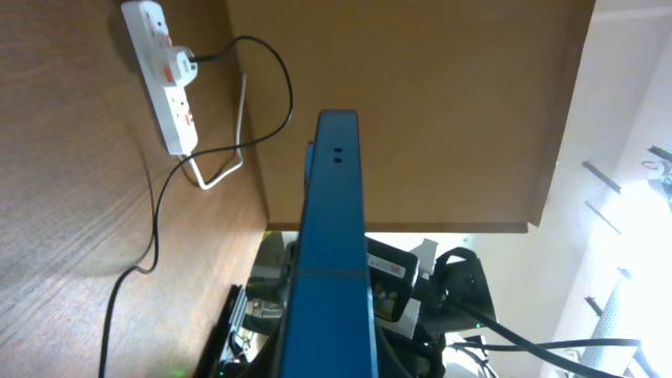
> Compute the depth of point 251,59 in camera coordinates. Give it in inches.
Approximately 32.6 in.
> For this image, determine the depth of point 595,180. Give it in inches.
87.7 in or so.
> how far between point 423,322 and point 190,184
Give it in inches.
Roughly 17.5 in.
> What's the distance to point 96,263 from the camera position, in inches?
It's about 14.2 in away.
